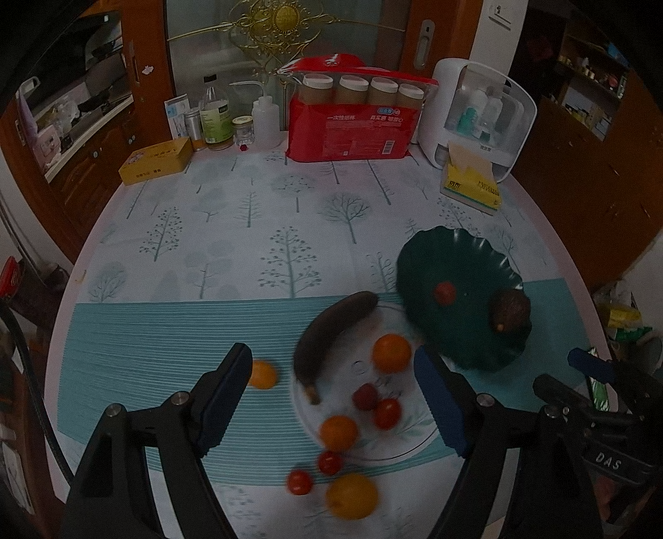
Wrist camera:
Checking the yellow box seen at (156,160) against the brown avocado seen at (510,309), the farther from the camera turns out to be the yellow box.
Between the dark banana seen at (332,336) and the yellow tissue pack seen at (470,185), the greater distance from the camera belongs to the yellow tissue pack.
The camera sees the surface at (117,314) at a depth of 28 cm.
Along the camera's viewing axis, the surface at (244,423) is 24 cm out.
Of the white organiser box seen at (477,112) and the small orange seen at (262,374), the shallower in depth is the small orange.
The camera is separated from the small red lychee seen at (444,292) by 31 cm.
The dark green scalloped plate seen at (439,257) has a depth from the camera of 38 cm.
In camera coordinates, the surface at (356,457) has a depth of 23 cm.
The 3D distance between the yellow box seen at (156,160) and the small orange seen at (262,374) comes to 53 cm.
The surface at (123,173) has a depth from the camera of 43 cm.
